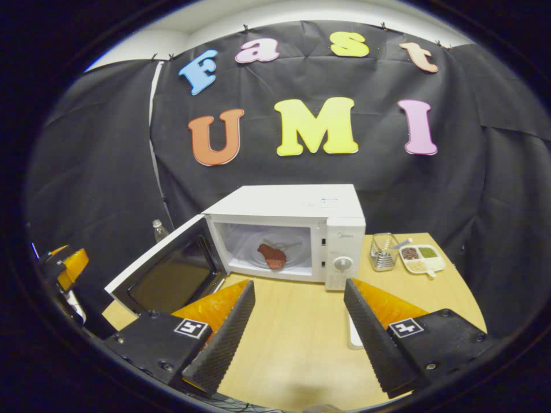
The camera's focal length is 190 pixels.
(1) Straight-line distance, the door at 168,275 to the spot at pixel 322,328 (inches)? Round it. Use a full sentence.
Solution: A straight line from the door at 168,275 to the spot at pixel 322,328 would be 15 in long.
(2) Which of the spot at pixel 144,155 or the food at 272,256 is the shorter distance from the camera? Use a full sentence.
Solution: Between the spot at pixel 144,155 and the food at 272,256, the one closer to the camera is the food at 272,256.
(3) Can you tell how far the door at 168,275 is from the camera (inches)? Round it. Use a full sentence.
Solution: The door at 168,275 appears at a camera distance of 13 in.
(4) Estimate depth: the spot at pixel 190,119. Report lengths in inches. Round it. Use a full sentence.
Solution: The spot at pixel 190,119 appears at a camera distance of 32 in.
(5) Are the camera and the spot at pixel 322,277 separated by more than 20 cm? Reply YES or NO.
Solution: YES
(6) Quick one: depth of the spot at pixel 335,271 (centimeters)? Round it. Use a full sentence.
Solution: In this image, the depth of the spot at pixel 335,271 is roughly 41 cm.
